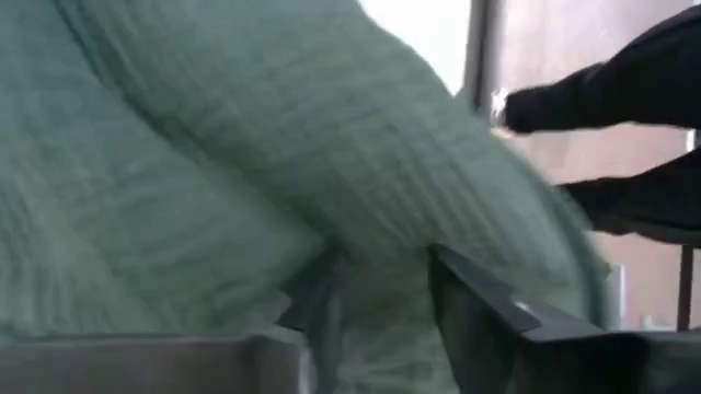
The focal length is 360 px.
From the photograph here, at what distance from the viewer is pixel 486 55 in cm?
17.8

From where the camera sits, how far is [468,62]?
0.17m

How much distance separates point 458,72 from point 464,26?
0.079 ft

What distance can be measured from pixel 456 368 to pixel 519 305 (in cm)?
2.7

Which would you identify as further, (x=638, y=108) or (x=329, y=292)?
(x=638, y=108)

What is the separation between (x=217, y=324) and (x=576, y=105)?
872 mm

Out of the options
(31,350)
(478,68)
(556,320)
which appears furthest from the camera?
(478,68)

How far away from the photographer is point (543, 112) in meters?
0.84

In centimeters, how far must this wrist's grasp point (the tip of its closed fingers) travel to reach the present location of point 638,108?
77.2

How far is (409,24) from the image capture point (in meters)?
0.17

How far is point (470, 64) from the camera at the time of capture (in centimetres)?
17.5

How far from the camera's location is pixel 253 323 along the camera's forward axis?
61 mm

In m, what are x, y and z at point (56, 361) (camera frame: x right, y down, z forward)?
(-0.030, 0.016, 0.036)

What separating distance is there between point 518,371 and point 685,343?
1.09 inches

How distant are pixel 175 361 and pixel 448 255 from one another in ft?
0.24

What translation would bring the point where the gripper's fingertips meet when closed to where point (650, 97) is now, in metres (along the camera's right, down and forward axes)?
(0.518, -0.202, 0.514)

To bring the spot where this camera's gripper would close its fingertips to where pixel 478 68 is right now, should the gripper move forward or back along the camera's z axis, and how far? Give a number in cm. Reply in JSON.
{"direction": "forward", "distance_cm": 6.7}

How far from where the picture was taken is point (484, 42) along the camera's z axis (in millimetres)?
178

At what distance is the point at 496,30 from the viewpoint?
0.596ft

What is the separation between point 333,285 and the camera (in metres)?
0.08

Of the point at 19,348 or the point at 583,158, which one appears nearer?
the point at 19,348

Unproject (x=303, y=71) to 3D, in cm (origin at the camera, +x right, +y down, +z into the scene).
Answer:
(-1.5, -3.9, 10.8)

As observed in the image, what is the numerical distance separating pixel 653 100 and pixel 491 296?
770 millimetres

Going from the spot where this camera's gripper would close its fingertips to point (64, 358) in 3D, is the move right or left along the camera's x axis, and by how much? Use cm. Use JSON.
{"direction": "left", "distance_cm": 3.9}

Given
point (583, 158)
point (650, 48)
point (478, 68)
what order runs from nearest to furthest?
point (478, 68)
point (650, 48)
point (583, 158)

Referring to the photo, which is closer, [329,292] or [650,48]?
[329,292]

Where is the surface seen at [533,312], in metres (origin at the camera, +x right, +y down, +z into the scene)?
(0.033, 0.020, 0.064)
